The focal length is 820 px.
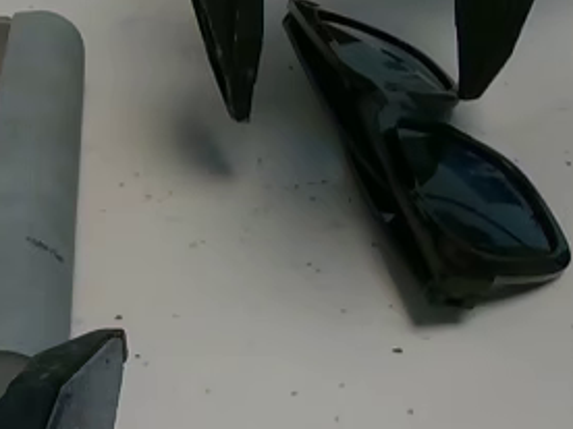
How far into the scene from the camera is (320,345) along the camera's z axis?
0.626 ft

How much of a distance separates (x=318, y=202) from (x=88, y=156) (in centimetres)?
7.4

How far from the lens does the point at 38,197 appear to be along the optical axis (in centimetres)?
19.7

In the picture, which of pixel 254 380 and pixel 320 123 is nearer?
pixel 254 380

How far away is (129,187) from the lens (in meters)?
0.24

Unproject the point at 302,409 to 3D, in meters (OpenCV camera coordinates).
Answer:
(0.004, 0.043, 0.176)

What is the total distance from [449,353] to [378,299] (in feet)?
0.08

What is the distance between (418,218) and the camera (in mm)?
202

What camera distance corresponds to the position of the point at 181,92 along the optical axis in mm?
281

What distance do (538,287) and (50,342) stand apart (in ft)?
0.39

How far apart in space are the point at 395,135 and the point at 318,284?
0.166 ft

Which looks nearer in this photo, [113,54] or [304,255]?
[304,255]

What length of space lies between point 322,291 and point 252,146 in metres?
0.07

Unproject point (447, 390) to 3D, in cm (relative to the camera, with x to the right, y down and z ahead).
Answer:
(3.6, 4.0, 18.0)

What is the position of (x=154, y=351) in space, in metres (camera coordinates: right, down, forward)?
(-0.031, 0.032, 0.189)

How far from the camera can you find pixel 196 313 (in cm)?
19.9

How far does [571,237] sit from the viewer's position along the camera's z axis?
22.0 cm

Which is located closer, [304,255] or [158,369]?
[158,369]

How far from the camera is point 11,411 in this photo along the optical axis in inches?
3.64

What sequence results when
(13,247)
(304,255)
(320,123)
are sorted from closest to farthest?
1. (13,247)
2. (304,255)
3. (320,123)

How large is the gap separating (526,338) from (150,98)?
0.15 metres

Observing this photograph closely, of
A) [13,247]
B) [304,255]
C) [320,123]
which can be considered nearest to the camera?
[13,247]

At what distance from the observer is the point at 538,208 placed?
0.22 metres
